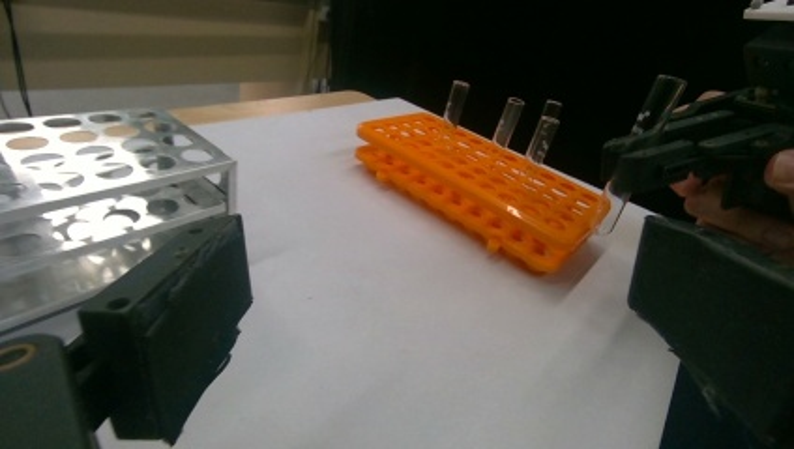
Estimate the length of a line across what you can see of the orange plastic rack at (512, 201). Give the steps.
Real span ≈ 23.9 cm
Edges: (357, 132), (584, 240)
Span in the image = √((584 − 357)² + (240 − 132)²) = 251 px
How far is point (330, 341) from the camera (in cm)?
24.6
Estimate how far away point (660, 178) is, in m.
0.228
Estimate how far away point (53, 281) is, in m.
0.211
